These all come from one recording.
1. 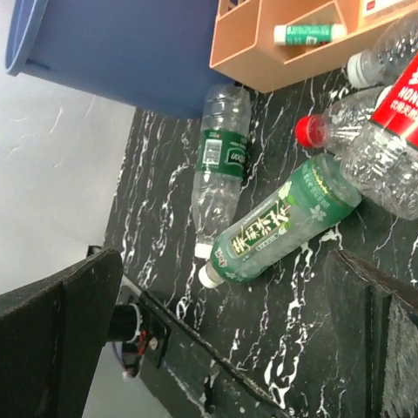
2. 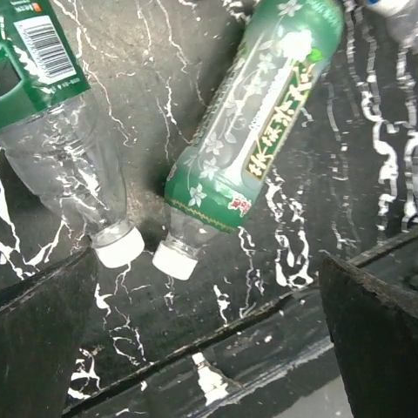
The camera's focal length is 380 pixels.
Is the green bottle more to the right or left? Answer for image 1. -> right
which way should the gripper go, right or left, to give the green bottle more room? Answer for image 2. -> left
